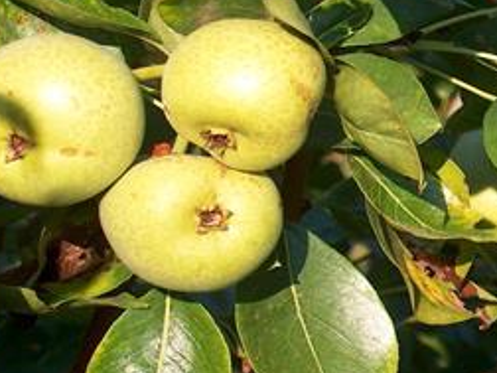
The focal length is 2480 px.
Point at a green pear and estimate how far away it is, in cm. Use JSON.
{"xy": [192, 222], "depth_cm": 68.1}
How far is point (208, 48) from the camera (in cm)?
67.9
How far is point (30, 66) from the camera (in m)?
0.674
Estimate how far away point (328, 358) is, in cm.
73.0
